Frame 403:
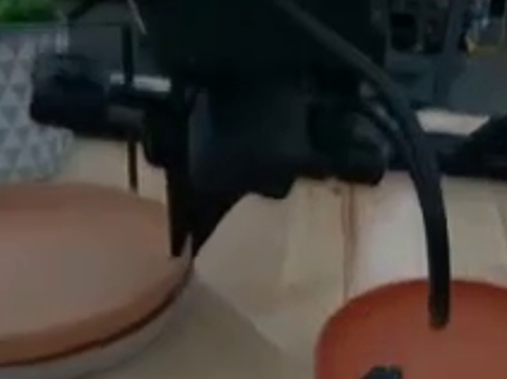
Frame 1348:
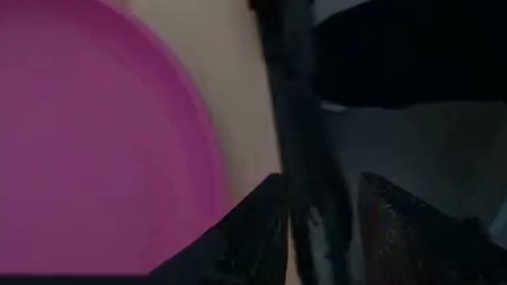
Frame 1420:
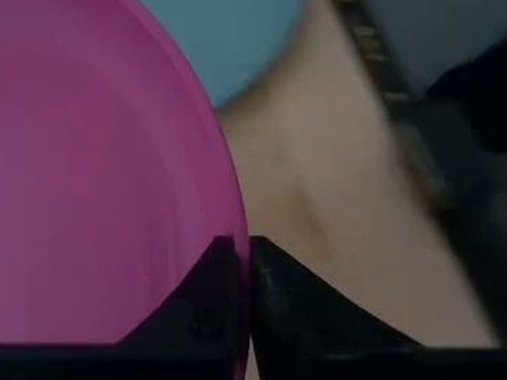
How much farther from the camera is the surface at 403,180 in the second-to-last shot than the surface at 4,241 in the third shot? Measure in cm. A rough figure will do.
72 cm.
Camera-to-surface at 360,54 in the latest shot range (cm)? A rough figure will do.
29 cm.
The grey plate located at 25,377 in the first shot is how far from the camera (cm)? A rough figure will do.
39 cm.
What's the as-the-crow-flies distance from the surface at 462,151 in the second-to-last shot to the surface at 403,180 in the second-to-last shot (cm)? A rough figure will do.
14 cm.
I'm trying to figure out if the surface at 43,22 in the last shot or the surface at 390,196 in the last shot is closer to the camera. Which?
The surface at 43,22 in the last shot.
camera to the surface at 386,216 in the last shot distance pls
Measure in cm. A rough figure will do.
27 cm.
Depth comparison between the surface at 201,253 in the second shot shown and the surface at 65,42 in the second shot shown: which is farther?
The surface at 65,42 in the second shot shown.
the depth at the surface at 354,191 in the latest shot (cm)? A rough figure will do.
27 cm.
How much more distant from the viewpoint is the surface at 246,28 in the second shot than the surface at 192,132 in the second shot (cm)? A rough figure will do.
3 cm.
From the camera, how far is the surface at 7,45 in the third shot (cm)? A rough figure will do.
14 cm.
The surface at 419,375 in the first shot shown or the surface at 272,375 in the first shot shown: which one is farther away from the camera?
The surface at 419,375 in the first shot shown.
